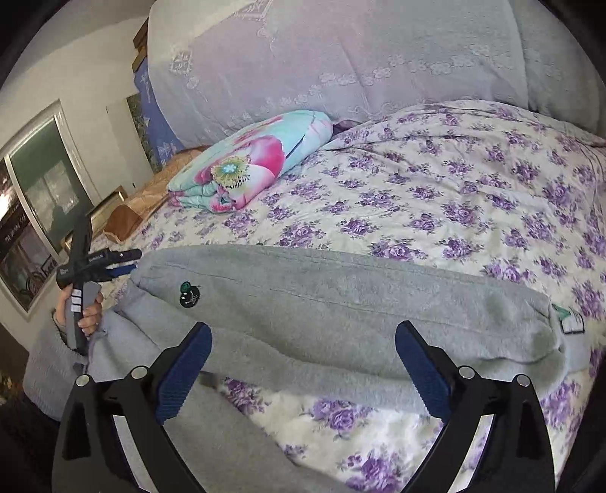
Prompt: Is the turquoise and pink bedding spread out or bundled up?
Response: It is folded into a bundle.

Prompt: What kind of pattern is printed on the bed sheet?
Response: It has clusters of purple flowers on a white background.

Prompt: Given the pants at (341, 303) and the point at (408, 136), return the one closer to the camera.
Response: The pants at (341, 303)

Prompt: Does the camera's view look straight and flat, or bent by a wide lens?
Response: It looks bent, with the wide-angle lens curving the edges of the scene.

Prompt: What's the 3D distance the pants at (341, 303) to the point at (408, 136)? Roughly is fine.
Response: 42 cm

